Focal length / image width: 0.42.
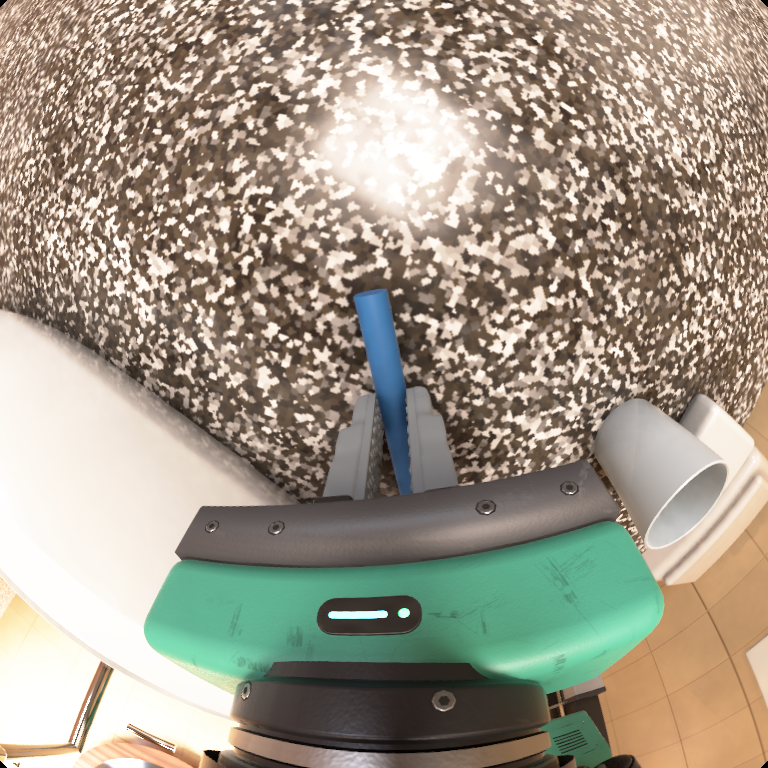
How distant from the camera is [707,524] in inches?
20.43

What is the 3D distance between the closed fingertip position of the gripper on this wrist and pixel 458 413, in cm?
4.0

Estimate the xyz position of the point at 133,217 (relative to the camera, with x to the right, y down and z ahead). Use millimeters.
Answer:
(-148, -98, 133)

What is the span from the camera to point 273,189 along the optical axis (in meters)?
0.13

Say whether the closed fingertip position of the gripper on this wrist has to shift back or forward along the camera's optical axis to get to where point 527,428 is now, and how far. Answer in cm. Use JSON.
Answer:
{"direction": "forward", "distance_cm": 1.9}

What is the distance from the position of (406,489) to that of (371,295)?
0.363ft

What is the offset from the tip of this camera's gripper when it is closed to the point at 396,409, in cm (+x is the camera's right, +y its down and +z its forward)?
(0.1, 0.0, -0.6)

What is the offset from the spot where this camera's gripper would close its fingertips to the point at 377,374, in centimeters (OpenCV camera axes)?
(-0.8, -1.7, -1.3)

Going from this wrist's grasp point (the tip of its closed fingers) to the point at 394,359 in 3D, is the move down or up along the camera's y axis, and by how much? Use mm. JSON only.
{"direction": "up", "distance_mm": 23}

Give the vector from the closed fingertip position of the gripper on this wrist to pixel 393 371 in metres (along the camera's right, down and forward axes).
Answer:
(-0.001, -0.018, -0.014)

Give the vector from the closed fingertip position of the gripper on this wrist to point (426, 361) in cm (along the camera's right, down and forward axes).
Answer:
(1.7, -2.4, 0.3)

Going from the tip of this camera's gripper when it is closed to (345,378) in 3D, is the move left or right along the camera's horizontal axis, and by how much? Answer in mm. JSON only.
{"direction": "left", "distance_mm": 26}

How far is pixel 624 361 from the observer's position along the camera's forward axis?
162 mm

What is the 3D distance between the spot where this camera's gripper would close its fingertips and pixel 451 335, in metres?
0.05

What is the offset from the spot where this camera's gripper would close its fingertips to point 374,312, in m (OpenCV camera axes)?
(-0.009, -0.043, -0.026)

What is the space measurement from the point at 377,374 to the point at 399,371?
0.035ft

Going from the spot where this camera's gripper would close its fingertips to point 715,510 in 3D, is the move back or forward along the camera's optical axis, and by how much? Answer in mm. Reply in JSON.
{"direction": "forward", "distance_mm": 343}

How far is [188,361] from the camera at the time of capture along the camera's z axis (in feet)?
0.56

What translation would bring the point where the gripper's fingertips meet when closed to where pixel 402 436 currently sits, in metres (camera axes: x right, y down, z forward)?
(0.004, 0.015, 0.001)

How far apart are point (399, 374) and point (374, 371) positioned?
1.2cm
